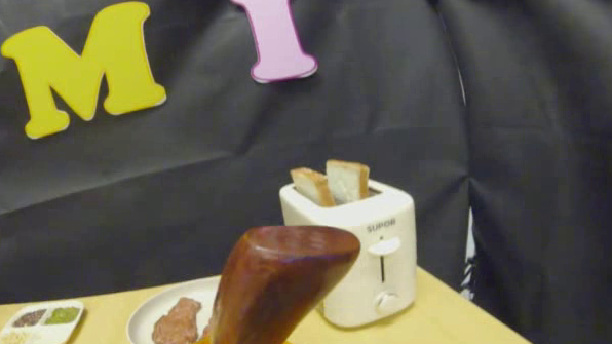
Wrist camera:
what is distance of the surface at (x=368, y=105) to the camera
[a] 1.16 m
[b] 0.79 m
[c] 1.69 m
[b]
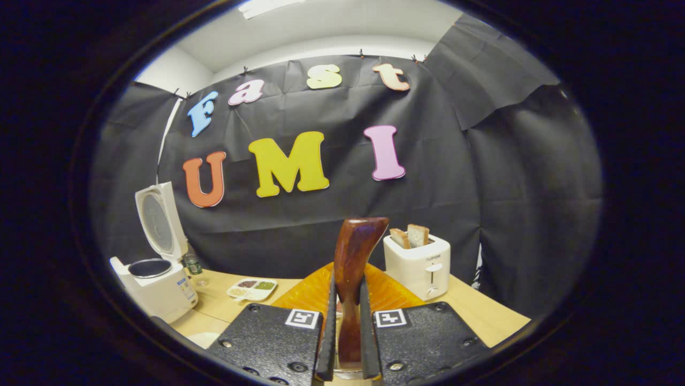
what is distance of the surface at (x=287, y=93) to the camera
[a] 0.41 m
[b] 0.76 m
[b]
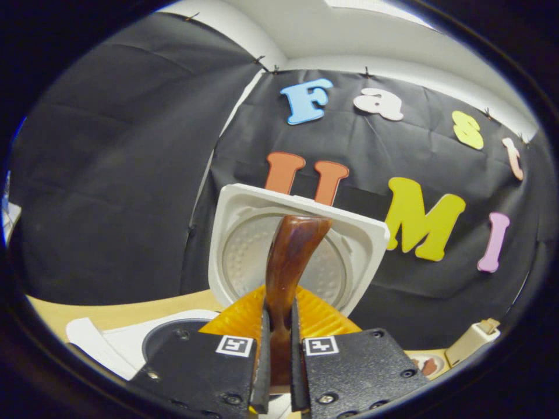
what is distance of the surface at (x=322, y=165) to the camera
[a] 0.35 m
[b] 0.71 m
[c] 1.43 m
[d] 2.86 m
[b]
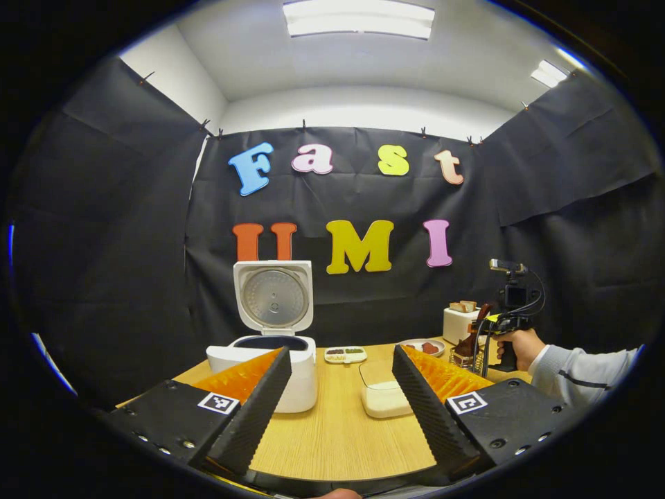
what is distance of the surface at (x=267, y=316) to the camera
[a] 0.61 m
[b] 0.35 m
[a]
